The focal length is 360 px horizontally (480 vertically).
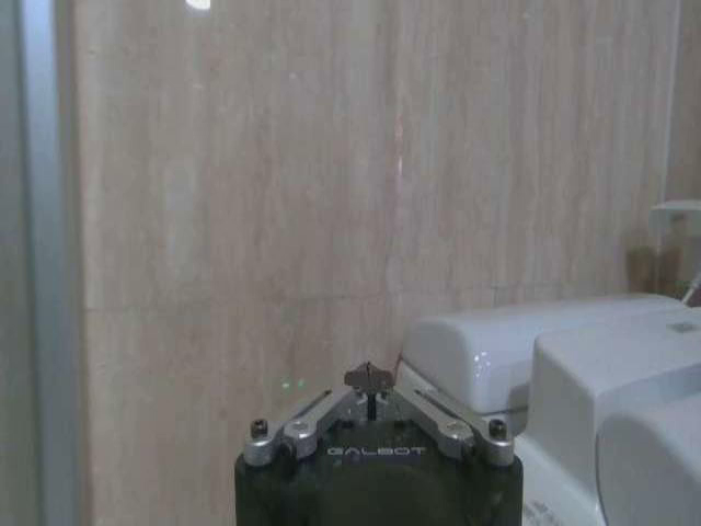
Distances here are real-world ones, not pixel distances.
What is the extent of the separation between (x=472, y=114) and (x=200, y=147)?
400 mm

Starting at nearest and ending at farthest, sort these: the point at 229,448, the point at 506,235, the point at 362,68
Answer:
the point at 229,448
the point at 362,68
the point at 506,235

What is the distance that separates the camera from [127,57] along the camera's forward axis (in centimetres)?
38.5

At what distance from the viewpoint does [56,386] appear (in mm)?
338

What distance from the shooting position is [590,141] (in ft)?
2.210

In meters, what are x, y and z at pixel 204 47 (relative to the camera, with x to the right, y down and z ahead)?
(-0.176, -0.194, 0.412)

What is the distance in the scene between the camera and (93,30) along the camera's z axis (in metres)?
0.375

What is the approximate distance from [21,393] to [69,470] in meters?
0.076

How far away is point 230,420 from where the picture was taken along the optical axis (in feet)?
1.397

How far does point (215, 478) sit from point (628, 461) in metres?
0.406

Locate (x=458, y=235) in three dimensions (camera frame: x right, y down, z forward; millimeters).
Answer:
(161, -41, 555)

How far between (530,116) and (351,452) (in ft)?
2.030

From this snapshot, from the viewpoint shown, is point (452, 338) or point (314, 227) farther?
point (314, 227)

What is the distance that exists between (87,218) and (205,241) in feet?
0.383

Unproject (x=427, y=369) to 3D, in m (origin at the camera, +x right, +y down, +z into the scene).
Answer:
(0.088, 0.091, 0.433)

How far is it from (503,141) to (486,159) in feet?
0.139

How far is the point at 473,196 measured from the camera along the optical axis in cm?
56.4

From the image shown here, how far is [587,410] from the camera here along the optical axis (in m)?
0.279

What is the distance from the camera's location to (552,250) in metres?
0.642

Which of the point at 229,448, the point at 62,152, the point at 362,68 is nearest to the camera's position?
the point at 62,152

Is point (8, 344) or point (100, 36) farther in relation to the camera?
point (100, 36)

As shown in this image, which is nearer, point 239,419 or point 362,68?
point 239,419

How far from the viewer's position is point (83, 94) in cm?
37.2
